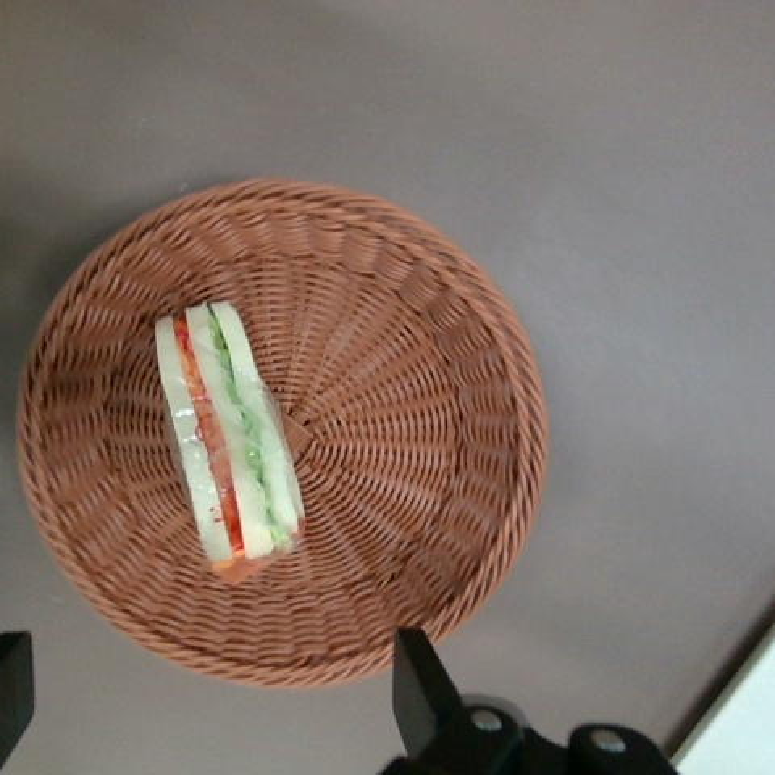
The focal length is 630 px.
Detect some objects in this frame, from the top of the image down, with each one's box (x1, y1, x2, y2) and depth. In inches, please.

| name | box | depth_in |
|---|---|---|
| brown wicker basket | [18, 181, 546, 686] | 14.7 |
| wrapped sandwich | [155, 302, 304, 583] | 11.7 |

